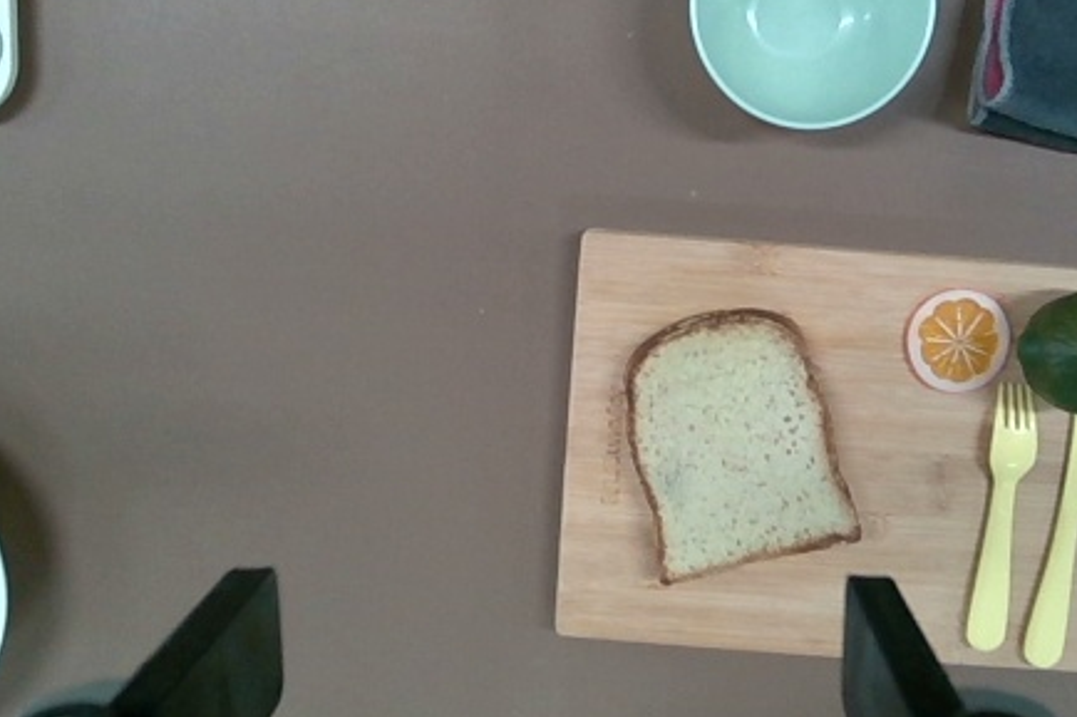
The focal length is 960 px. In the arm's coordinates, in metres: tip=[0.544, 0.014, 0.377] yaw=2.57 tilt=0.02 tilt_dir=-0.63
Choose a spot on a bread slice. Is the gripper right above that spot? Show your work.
Bread slice: at (730, 425)
Where the gripper would land: (620, 281)
Error right in the picture ≈ 0.059 m
Error up in the picture ≈ -0.076 m
Picture right, in the arm's axes = (cos(yaw), sin(yaw)) = (cos(2.57), sin(2.57)) = (-0.841, 0.541)
Picture up, in the arm's axes = (-sin(yaw), cos(yaw)) = (-0.541, -0.841)
Move = error right · picture right + error up · picture up = 0.059 · (-0.841, 0.541) + (-0.076) · (-0.541, -0.841) = (-0.009, 0.096) m
New position = tip + move = (0.544, 0.014) + (-0.009, 0.096) = (0.535, 0.110) m
Distance to move = √((-0.009)² + 0.096²) = 0.096 m
Lined up (within 0.02 m)? 0.096 ≥ 0.02, so no
